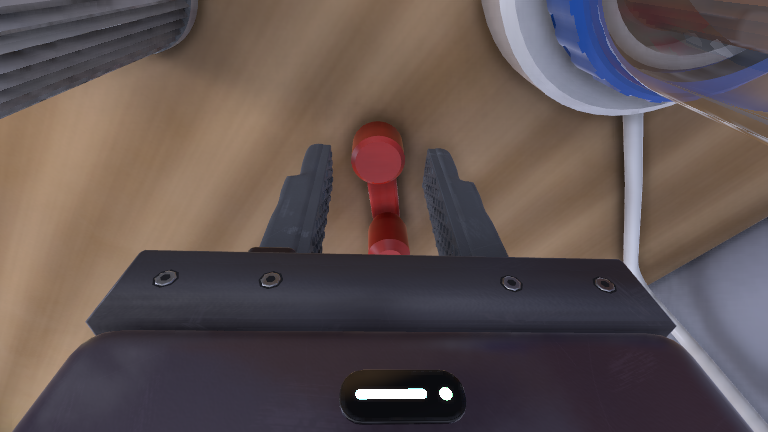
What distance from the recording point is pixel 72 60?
8.8cm

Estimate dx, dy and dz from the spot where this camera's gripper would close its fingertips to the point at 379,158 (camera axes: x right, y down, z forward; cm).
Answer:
(0.0, -0.4, 0.2)

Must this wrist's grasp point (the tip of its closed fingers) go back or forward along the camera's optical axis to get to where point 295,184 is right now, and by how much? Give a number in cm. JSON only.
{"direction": "back", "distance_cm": 3.8}

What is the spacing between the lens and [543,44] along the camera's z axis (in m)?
0.128

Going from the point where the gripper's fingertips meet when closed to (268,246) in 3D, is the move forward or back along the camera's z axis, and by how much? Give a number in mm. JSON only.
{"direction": "back", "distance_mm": 65}

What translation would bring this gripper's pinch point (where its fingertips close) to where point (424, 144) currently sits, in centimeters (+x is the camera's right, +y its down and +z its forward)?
(2.4, -1.4, 2.1)

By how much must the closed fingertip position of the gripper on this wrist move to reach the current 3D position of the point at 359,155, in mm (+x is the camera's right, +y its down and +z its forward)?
(-9, -5, 1)

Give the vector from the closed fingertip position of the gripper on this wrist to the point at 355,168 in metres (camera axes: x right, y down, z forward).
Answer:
(-0.011, 0.001, 0.006)

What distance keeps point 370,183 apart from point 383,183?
0.014 meters

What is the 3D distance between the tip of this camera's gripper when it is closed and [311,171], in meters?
0.039

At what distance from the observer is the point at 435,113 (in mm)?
173

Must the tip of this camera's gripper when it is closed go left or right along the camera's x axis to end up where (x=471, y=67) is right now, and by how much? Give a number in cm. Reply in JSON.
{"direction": "right", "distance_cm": 4.3}

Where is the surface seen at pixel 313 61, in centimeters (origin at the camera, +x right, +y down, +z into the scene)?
(-3.2, -7.0, 15.7)

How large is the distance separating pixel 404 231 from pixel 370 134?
0.056 metres

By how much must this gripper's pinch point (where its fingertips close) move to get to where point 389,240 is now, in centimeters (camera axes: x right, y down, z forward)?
(0.5, 3.6, 1.4)

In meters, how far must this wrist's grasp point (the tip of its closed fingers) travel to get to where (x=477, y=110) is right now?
0.058

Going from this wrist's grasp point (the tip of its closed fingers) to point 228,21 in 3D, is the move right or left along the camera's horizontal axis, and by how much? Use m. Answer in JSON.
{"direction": "left", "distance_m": 0.063}

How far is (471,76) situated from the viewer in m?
0.163

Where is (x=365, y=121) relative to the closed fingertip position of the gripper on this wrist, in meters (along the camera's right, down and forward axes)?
(-0.007, -0.024, 0.012)
